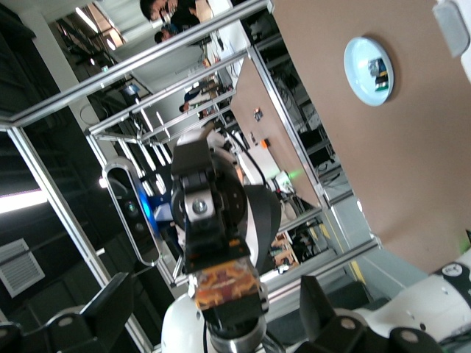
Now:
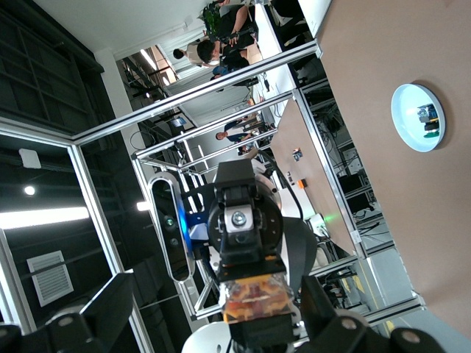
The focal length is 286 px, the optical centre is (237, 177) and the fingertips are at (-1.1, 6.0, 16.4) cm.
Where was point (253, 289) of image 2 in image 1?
[220, 276]
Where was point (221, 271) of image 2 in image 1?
[187, 262]
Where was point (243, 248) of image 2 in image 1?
[207, 236]
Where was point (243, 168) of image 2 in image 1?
[199, 152]
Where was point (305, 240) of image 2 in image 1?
[269, 206]
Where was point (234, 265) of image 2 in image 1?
[199, 254]
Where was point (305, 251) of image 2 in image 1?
[270, 215]
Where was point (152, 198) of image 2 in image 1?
[109, 186]
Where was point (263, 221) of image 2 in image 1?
[225, 202]
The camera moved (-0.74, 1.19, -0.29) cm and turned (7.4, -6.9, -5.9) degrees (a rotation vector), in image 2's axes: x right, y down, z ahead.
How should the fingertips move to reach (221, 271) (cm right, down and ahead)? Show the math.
Same point in image 1: (187, 262)
Lens distortion: small
Corrected for the turn = (187, 262) rotated by (-7.4, 6.9, 5.9) degrees = (210, 298)
Parallax in y = 298 − 271 = 27 px
Pixels from centre = 298 − 177 = 121 px
Depth = (focal length × move down − pixels from centre × move ahead) ÷ parallax = (286 × 1.19 − 121 × (-0.29)) ÷ 27 = (340.34 − (-35.09)) ÷ 27 = 375.43 ÷ 27 = 13.9 cm
Right of the camera = (x − centre x) × depth ÷ focal length = (221 − 237) × 13.9 ÷ 286 = -0.8 cm
Down from the camera = (y − centre y) × depth ÷ focal length = (271 − 177) × 13.9 ÷ 286 = 4.6 cm
From the fingertips = (right, down, depth) − fingertips = (-0.8, 4.6, 13.9) − (-1.1, 6.0, 16.4) = (0.3, -1.4, -2.5) cm
Between the fingers? maybe
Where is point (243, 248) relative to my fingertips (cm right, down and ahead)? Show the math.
Same point in image 1: (207, 236)
Lens distortion: small
Corrected for the turn = (207, 236) rotated by (-7.4, 6.9, 5.9) degrees = (233, 273)
Parallax in y = 273 − 248 = 25 px
Pixels from centre = 273 − 177 = 96 px
Depth = (focal length × move down − pixels from centre × move ahead) ÷ parallax = (286 × 1.19 − 96 × (-0.29)) ÷ 25 = (340.34 − (-27.84)) ÷ 25 = 368.18 ÷ 25 = 14.7 cm
Right of the camera = (x − centre x) × depth ÷ focal length = (243 − 237) × 14.7 ÷ 286 = 0.3 cm
Down from the camera = (y − centre y) × depth ÷ focal length = (248 − 177) × 14.7 ÷ 286 = 3.6 cm
From the fingertips = (right, down, depth) − fingertips = (0.3, 3.6, 14.7) − (-1.1, 6.0, 16.4) = (1.4, -2.4, -1.7) cm
Between the fingers? no
